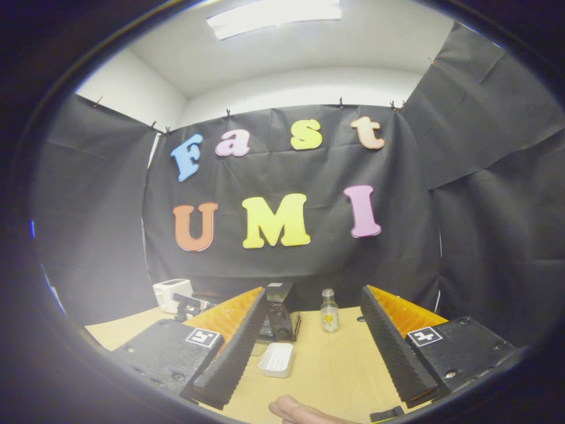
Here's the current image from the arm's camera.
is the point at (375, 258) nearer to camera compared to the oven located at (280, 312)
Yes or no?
no
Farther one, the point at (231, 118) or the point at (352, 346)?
the point at (231, 118)
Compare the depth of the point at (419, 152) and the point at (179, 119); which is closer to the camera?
the point at (419, 152)
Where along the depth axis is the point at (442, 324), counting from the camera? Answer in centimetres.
5.2 centimetres
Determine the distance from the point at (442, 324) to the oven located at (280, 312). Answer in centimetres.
51.4 centimetres
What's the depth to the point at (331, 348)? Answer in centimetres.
41.1 centimetres
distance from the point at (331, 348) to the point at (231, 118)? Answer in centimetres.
158.6 centimetres
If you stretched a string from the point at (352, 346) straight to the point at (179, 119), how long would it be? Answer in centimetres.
270.7 centimetres
